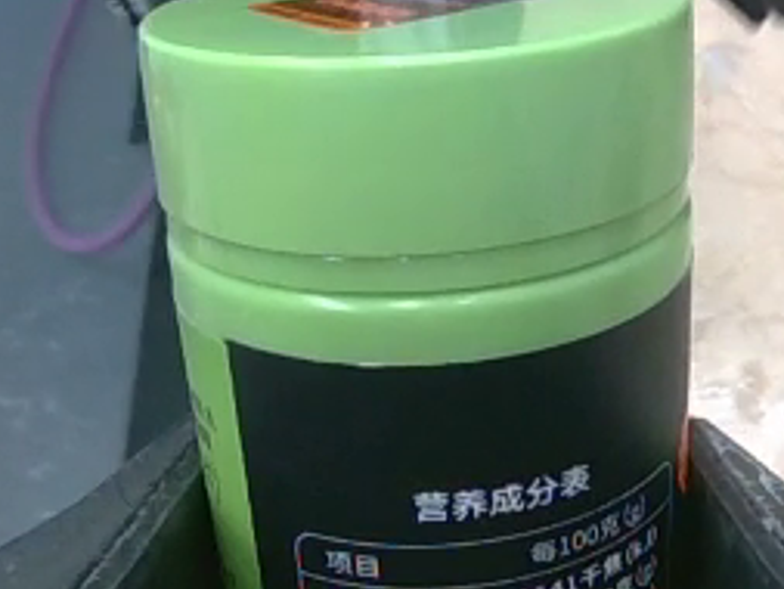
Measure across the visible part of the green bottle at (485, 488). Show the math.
Physical span ≈ 4.4 cm
Opposite edges: (209, 488), (680, 488)
Apparent span = 680 - 209 = 471 px
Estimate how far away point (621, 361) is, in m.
0.103
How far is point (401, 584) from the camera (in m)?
0.105
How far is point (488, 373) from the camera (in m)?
0.097
